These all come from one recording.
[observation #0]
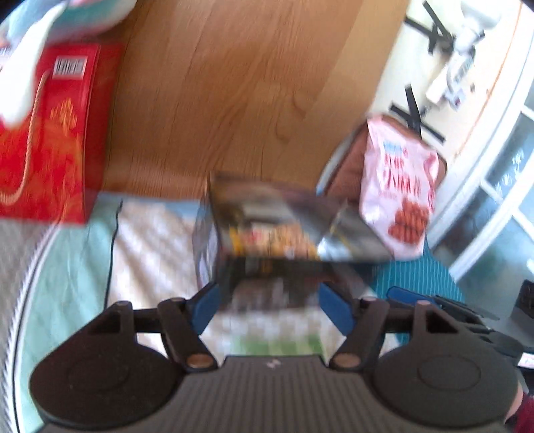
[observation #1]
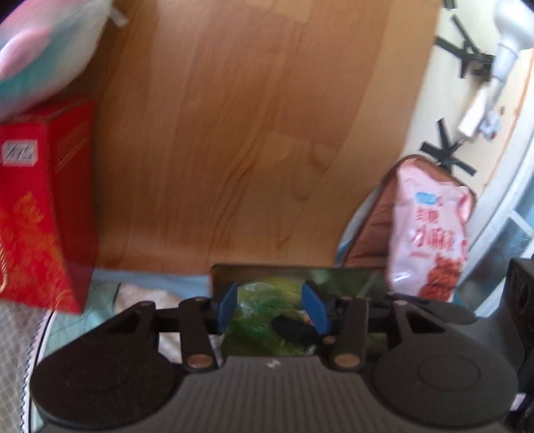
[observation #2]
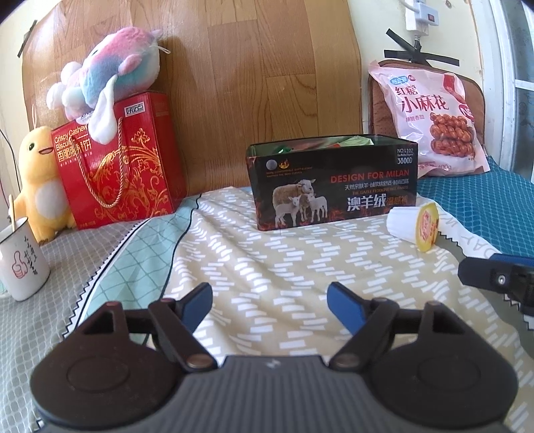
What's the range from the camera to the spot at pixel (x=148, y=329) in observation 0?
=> 8.2 centimeters
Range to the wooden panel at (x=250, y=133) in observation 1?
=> 24.3 centimeters
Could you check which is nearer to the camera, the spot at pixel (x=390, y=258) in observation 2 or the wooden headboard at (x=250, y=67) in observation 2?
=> The spot at pixel (x=390, y=258) in observation 2
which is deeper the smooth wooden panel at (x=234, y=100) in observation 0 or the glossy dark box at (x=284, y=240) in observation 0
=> The smooth wooden panel
